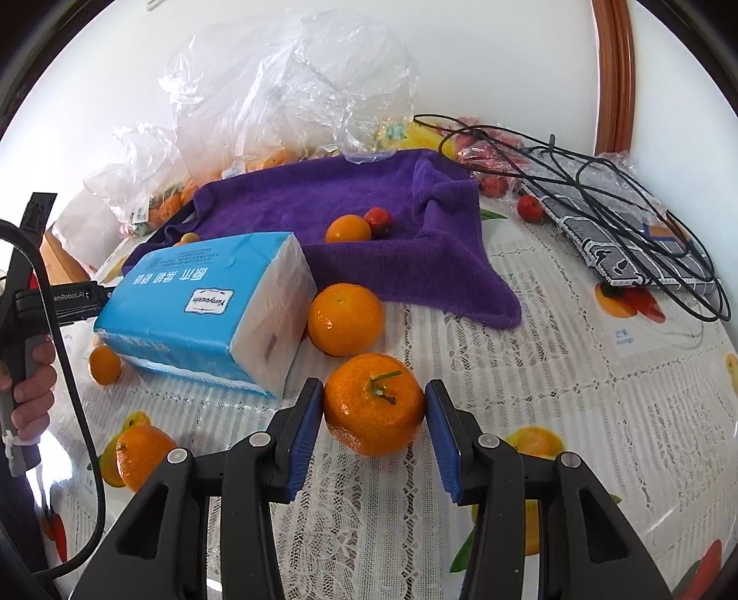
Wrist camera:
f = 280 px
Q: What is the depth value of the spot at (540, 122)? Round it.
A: The camera is 36 cm from the spot at (540, 122).
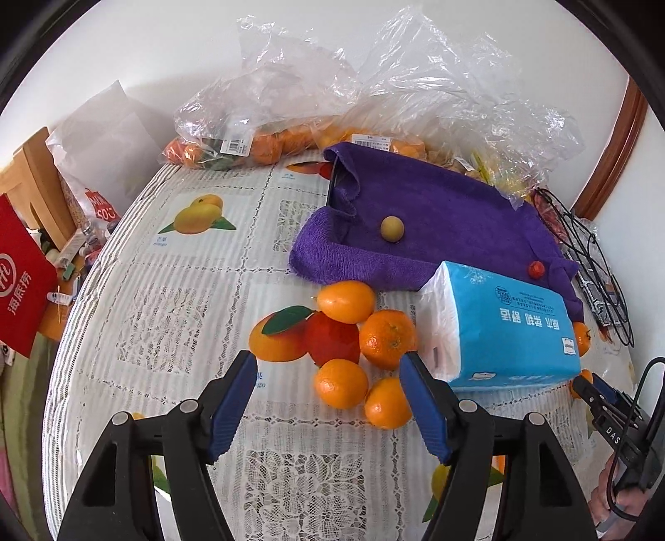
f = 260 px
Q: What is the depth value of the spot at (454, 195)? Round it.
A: The camera is 33 cm from the spot at (454, 195).
